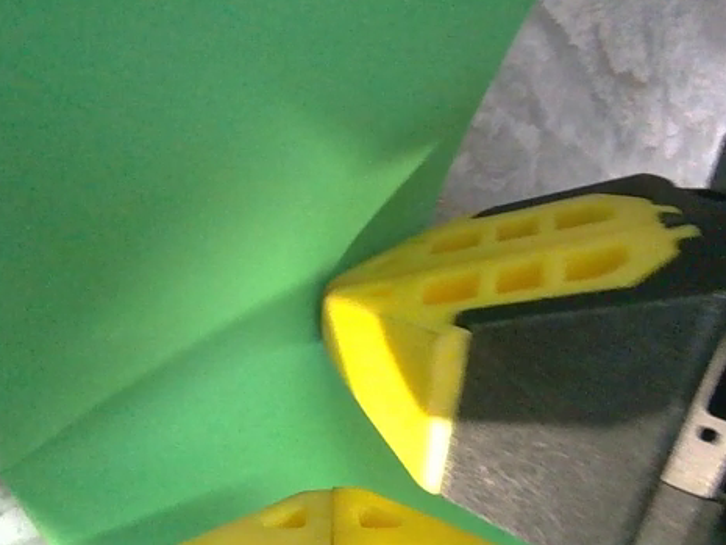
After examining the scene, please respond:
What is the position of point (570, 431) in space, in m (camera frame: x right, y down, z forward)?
(0.032, 0.025, 0.096)

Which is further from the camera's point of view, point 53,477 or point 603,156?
point 603,156

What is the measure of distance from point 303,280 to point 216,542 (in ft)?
0.195

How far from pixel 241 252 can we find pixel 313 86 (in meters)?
0.033

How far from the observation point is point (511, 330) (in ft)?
0.299

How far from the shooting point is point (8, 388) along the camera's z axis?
0.284 ft

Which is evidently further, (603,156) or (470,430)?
(603,156)

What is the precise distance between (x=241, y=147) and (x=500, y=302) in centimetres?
5.0

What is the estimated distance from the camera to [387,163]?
12.9cm

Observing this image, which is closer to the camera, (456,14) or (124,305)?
(124,305)

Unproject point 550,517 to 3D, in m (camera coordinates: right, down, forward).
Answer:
(0.032, 0.042, 0.105)

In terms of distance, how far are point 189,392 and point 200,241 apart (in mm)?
28

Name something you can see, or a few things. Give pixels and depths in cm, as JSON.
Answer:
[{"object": "paper", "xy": [170, 183], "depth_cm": 9.7}]

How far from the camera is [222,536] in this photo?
73 mm

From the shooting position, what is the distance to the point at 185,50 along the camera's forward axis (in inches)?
3.65

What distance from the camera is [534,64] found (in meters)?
0.160

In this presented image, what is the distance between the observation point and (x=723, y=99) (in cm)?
25.3

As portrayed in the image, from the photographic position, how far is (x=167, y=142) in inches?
3.72
